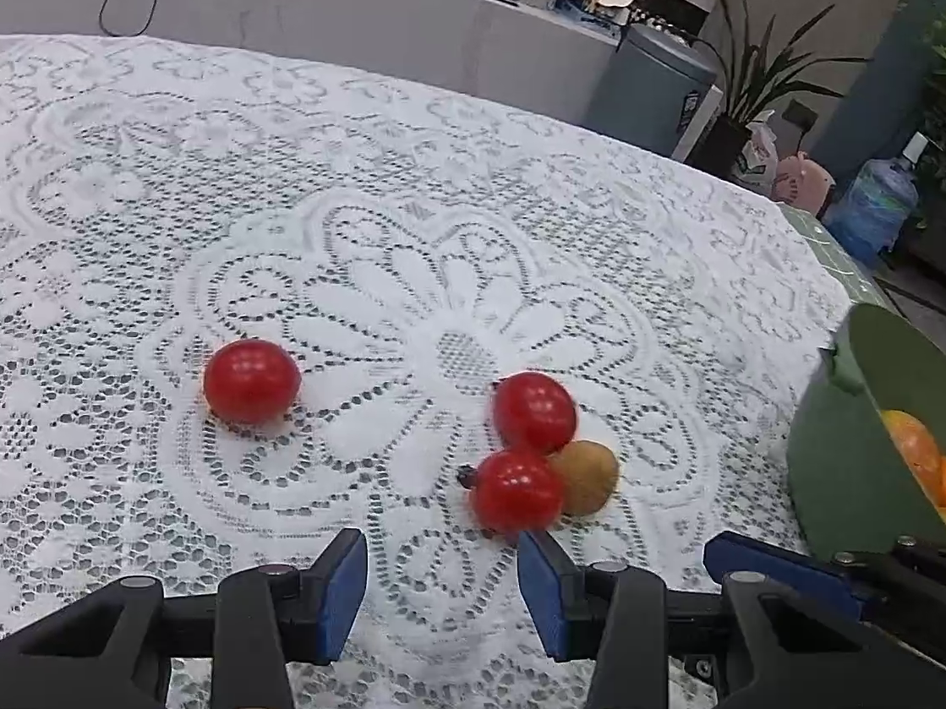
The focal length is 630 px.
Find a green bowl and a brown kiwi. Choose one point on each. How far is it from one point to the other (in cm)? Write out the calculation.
Green bowl: at (861, 454), depth ~ 21.4 cm
Brown kiwi: at (587, 477), depth ~ 21.8 cm
Gap in the image plane ~ 11.9 cm
Depth gap = 21.8 - 21.4 = 0.4 cm
Distance = sqrt(gap in the image plane**2 + depth gap**2) = sqrt(11.9**2 + 0.4**2) = 11.9 cm
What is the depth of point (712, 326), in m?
0.36
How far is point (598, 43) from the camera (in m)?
1.41
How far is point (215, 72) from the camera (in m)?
0.38
